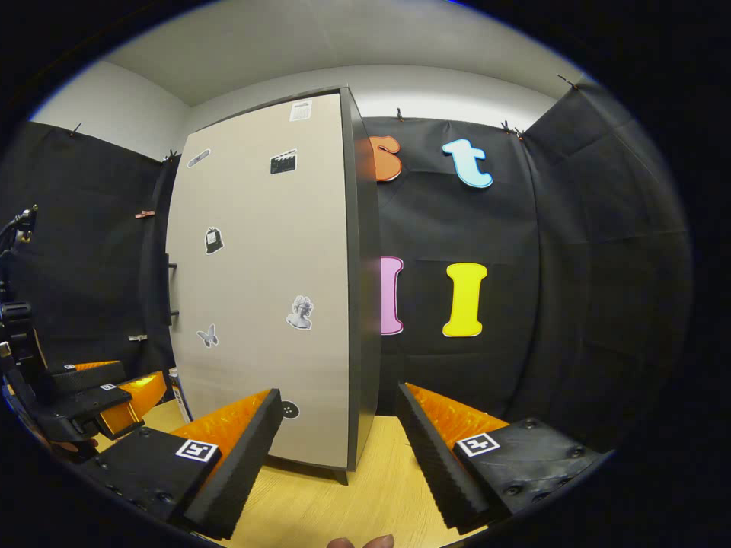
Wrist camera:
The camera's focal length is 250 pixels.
| estimated depth of the spot at column 489, row 240 (centimeters) | 76.1 |
| depth at the spot at column 354, row 265 (centimeters) | 30.0 |
| depth order the spot at column 127, row 243 vs the spot at column 312, row 459 - farther | spot at column 127, row 243 |
